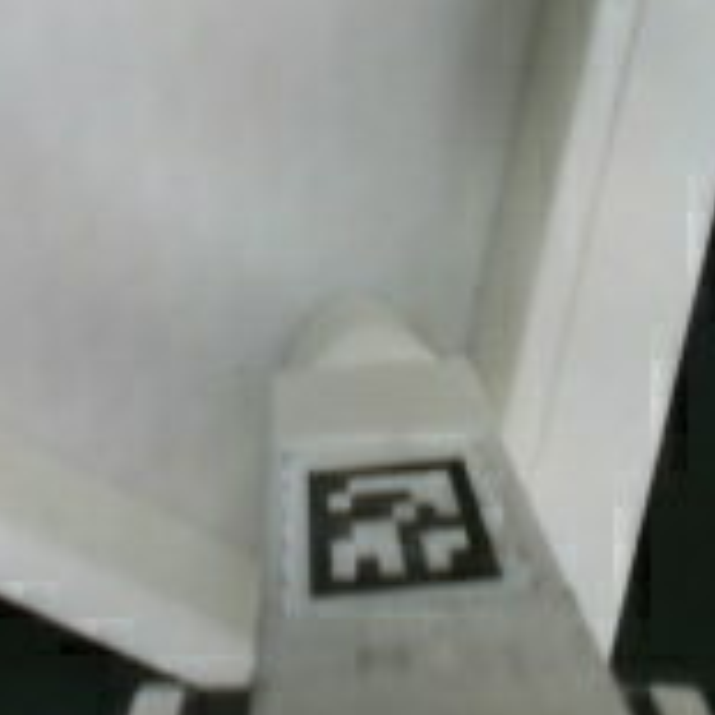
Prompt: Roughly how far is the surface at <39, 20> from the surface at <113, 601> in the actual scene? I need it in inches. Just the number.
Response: 2.3

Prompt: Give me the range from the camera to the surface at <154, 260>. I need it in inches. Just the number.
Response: 5.4

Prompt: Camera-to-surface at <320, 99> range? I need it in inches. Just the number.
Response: 5.5

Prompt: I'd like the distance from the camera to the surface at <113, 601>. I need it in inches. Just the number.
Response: 4.6

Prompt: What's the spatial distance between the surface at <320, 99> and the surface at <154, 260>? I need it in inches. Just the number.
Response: 1.4

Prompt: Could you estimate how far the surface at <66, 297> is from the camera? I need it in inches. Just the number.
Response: 5.3

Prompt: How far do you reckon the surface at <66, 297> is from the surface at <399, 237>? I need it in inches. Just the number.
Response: 2.5

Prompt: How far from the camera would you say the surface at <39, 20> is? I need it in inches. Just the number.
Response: 5.1

